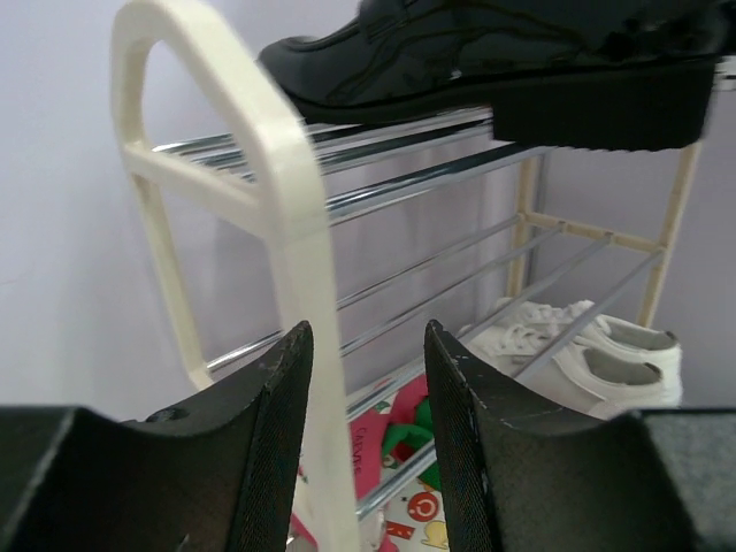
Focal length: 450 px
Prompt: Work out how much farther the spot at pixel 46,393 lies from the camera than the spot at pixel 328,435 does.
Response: about 183 mm

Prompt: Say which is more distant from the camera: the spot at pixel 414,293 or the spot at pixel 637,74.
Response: the spot at pixel 414,293

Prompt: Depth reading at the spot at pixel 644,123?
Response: about 193 mm

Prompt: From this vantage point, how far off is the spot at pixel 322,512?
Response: about 203 mm

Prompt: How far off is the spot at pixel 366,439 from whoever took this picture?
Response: about 376 mm

